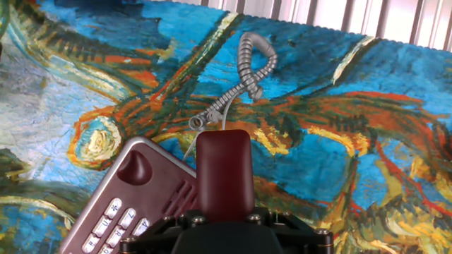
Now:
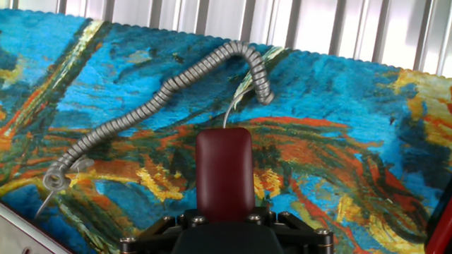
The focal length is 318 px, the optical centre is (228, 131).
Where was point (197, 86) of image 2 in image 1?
[305, 65]
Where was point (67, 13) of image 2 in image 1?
[210, 6]
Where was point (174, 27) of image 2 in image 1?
[290, 19]
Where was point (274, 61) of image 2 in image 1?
[367, 47]
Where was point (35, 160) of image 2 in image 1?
[178, 119]
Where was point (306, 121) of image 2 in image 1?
[390, 95]
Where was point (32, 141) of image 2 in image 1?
[177, 104]
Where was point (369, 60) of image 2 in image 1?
[441, 49]
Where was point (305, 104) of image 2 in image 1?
[390, 82]
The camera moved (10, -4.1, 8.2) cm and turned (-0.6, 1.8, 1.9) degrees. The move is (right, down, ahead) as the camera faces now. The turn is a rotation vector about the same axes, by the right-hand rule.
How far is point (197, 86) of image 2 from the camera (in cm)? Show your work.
Match in image 1: (305, 65)
Lens distortion: small
Corrected for the turn = (305, 65) rotated by (0.6, -1.8, -1.9) degrees = (292, 60)
Disparity in x = 292 − 197 = 95 px
Pixels from centre = 292 − 228 = 64 px
Depth = (focal length × move right − pixels from centre × move ahead) ÷ disparity = (318 × 10 − 64 × 8.2) ÷ 95 = (3180 − 524.8) ÷ 95 = 2655.2 ÷ 95 = 27.9 cm
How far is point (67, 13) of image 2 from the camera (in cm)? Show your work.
Match in image 1: (210, 6)
Lens distortion: small
Corrected for the turn = (210, 6) rotated by (0.6, -1.8, -1.9) degrees = (196, 3)
Disparity in x = 196 − 67 = 129 px
Pixels from centre = 196 − 228 = -32 px
Depth = (focal length × move right − pixels from centre × move ahead) ÷ disparity = (318 × 10 − (-32) × 8.2) ÷ 129 = (3180 − (-262.4)) ÷ 129 = 3442.4 ÷ 129 = 26.7 cm
